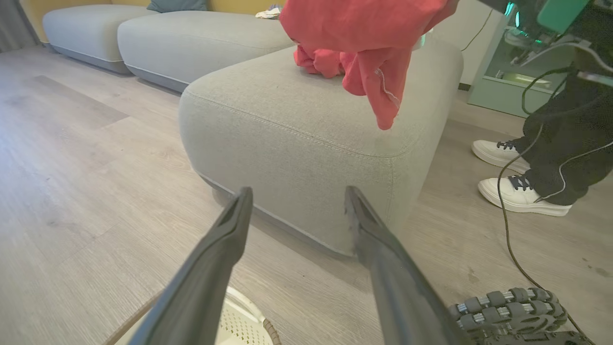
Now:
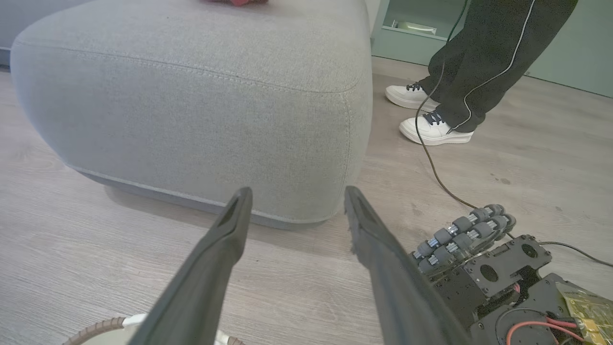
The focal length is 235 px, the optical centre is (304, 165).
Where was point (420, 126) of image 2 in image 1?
[503, 188]
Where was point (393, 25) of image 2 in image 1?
[498, 75]
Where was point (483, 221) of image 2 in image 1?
[519, 302]
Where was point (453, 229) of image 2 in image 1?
[485, 300]
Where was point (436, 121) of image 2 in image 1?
[522, 187]
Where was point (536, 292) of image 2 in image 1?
out of view
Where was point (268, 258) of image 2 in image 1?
[313, 277]
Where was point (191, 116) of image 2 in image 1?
[278, 157]
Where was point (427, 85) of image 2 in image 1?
[522, 145]
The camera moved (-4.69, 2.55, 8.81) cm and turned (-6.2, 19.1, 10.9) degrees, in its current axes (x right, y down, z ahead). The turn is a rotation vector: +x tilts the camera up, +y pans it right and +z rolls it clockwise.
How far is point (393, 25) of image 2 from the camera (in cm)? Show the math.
Same point in image 1: (498, 75)
Lens distortion: too large to triangulate
Depth: about 136.6 cm
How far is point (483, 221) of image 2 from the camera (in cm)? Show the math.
Same point in image 1: (519, 302)
Lens distortion: too large to triangulate
Depth: about 34.2 cm
